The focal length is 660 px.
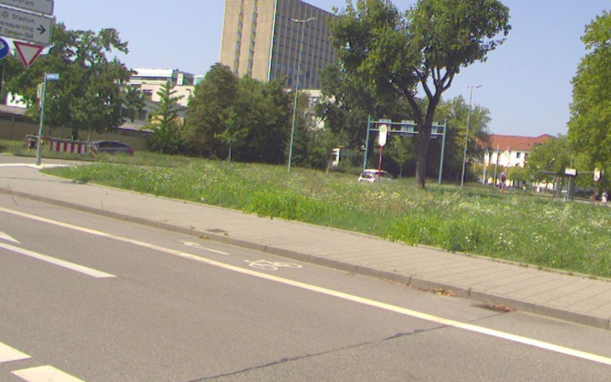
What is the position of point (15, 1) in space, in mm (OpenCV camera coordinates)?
(-8075, -5199, 20462)

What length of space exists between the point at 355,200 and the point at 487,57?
15327mm

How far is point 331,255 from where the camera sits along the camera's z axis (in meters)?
11.3

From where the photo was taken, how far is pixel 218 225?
13995 millimetres

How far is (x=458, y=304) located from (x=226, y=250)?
4458mm

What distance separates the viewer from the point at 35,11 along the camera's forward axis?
20.9m

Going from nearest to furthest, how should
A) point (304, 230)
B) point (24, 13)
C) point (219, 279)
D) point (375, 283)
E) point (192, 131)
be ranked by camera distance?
1. point (219, 279)
2. point (375, 283)
3. point (304, 230)
4. point (24, 13)
5. point (192, 131)

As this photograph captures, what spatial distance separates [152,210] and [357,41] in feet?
62.2

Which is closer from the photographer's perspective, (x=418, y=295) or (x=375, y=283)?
(x=418, y=295)

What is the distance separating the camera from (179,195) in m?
18.4

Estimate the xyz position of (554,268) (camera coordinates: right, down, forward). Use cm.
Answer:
(443, 133, 1125)

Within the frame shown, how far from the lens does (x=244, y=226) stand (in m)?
14.2

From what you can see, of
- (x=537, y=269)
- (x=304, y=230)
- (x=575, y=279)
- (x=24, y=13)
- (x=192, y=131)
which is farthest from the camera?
(x=192, y=131)

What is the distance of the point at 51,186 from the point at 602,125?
1517 inches

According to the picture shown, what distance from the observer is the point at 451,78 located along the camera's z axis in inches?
1301

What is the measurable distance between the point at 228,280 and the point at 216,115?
69.8 m

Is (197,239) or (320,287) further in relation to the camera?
(197,239)

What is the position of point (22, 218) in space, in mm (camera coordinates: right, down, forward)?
(-5025, 480, 13094)

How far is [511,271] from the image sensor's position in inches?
432

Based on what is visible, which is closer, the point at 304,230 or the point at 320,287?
the point at 320,287

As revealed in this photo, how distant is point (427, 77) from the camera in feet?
106

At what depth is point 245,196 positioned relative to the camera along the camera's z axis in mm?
17708

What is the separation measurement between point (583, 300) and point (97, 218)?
981 centimetres
